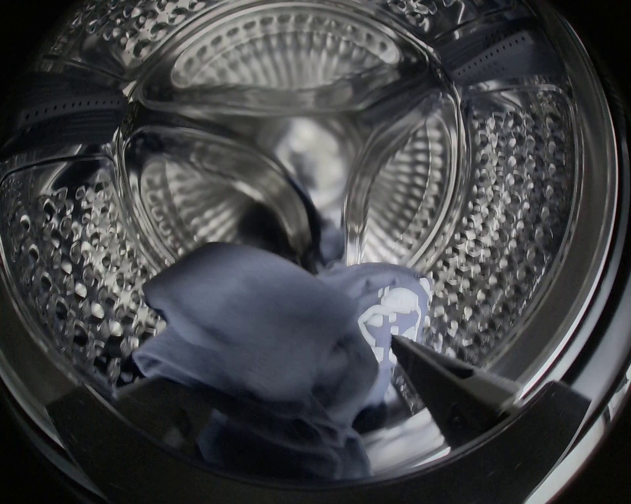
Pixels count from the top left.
<question>Is the surface at column 263, row 196 more than 100 millimetres from where the picture was taken? Return a boolean.</question>
<answer>true</answer>
<question>Would you say the surface at column 311, row 258 sits under 90 millimetres away from the camera? Return a boolean.</question>
<answer>false</answer>
<question>Is the gap between the camera and the surface at column 276, row 232 smaller than 90 millimetres? Return a boolean.</question>
<answer>false</answer>
<question>The surface at column 390, row 317 closer than the surface at column 406, row 135? Return a boolean.</question>
<answer>true</answer>
<question>The surface at column 253, row 149 — depth? In millimeters, please. No need to be exact.</question>
<answer>155 millimetres</answer>
<question>Work out how far the surface at column 401, row 280 is from the camera's viewpoint. In millimeters, please. No need to be exact.</question>
<answer>159 millimetres</answer>
<question>How much distance lies between the surface at column 401, row 280 and the surface at column 263, row 196, point to point? In millimeters, please. No need to be exact.</question>
<answer>171 millimetres</answer>
